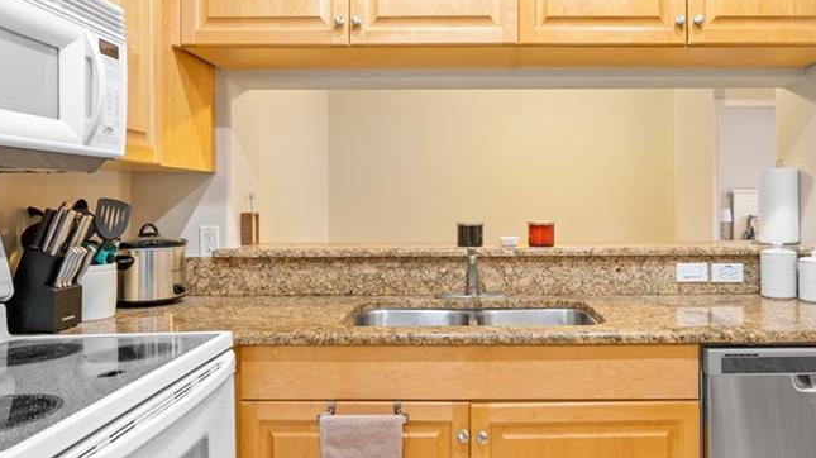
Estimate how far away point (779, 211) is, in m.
2.128
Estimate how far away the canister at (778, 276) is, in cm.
205.4
